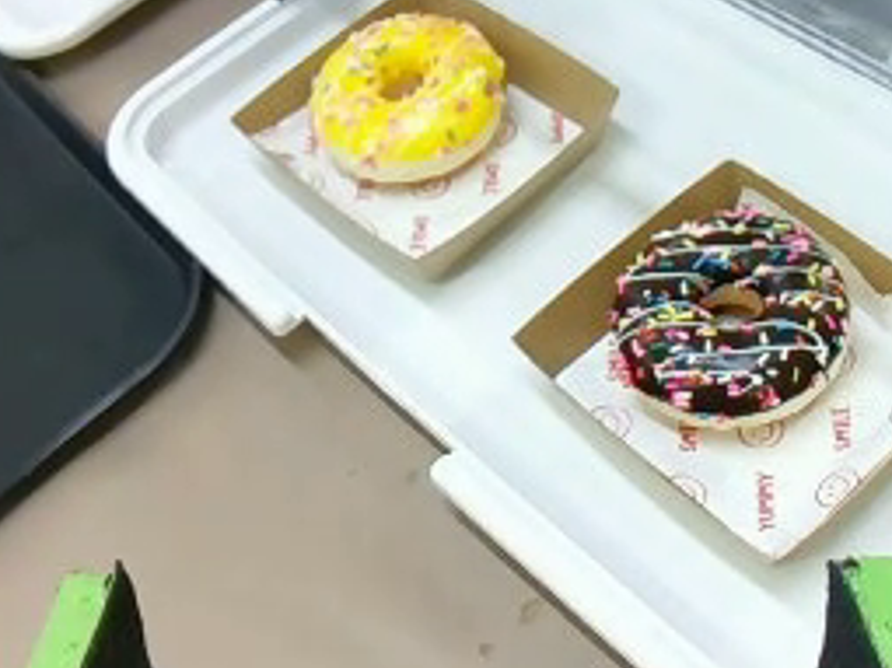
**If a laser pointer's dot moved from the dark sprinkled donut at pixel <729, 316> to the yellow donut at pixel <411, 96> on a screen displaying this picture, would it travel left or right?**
Left

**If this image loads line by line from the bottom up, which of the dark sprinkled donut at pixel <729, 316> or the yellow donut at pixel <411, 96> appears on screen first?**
The dark sprinkled donut

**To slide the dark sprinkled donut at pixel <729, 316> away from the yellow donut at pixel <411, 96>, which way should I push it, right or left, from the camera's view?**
Right

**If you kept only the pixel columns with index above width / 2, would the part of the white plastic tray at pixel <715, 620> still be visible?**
Yes

